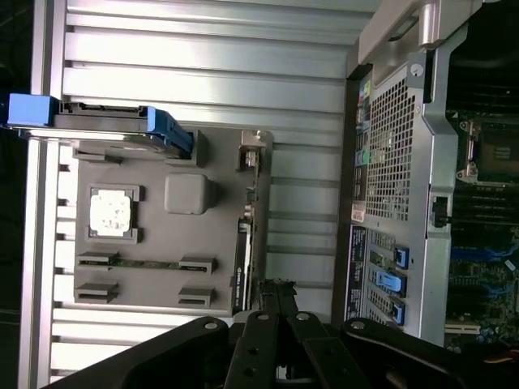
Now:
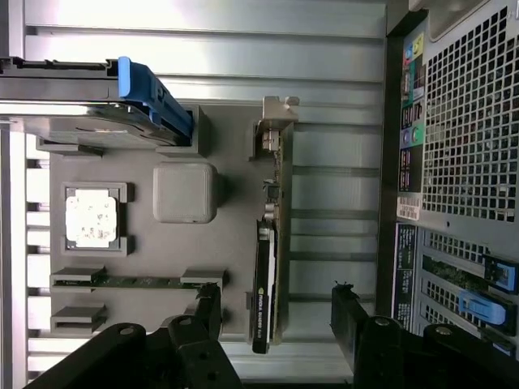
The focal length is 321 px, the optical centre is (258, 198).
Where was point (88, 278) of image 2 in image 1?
[106, 259]
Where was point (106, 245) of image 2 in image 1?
[121, 235]
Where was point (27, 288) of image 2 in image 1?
[55, 268]
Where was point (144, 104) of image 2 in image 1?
[162, 134]
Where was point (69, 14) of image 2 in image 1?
[99, 51]
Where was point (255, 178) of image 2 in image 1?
[240, 185]
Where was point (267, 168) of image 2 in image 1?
[249, 177]
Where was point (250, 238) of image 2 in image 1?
[233, 232]
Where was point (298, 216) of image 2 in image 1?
[274, 217]
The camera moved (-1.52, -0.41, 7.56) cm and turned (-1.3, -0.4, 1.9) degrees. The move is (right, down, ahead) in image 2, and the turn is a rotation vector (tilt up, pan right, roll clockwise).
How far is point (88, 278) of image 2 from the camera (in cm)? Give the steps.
Match in image 1: (106, 259)
Lens distortion: small
Corrected for the turn = (106, 259) rotated by (1.3, 0.4, -1.9) degrees = (111, 256)
Parallax in x = 111 - 88 = 23 px
Pixels from centre = 111 - 258 = -147 px
Depth = (focal length * move right - pixels from centre * move ahead) / parallax = (321 * (-1.52) - (-147) * 7.56) / 23 = (-487.92 - (-1111.32)) / 23 = 623.4 / 23 = 27.1 cm
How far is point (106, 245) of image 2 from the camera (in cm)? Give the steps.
Match in image 1: (121, 235)
Lens distortion: small
Corrected for the turn = (121, 235) rotated by (1.3, 0.4, -1.9) degrees = (125, 232)
Parallax in x = 125 - 106 = 19 px
Pixels from centre = 125 - 258 = -133 px
Depth = (focal length * move right - pixels from centre * move ahead) / parallax = (321 * (-1.52) - (-133) * 7.56) / 19 = (-487.92 - (-1005.48)) / 19 = 517.56 / 19 = 27.2 cm
